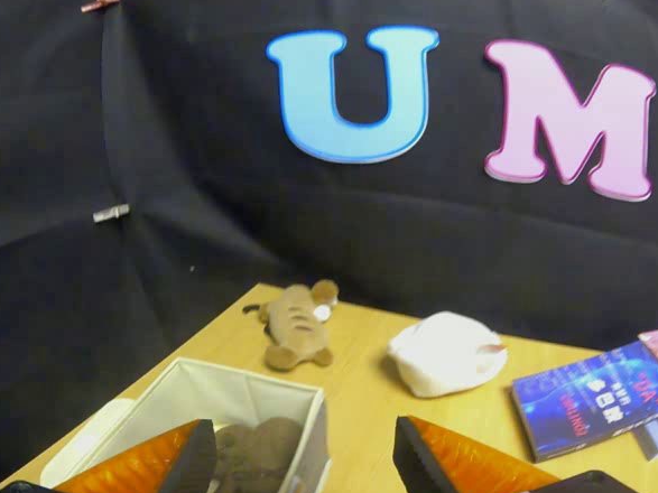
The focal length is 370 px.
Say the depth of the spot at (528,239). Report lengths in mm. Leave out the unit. 654
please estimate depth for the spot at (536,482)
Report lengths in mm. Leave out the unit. 75
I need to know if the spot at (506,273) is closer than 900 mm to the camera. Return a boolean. true
